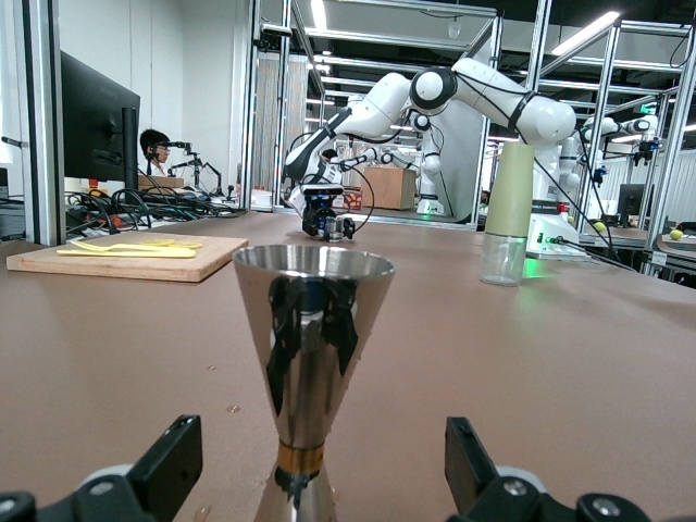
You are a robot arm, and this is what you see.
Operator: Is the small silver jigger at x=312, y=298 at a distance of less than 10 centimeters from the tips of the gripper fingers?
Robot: yes
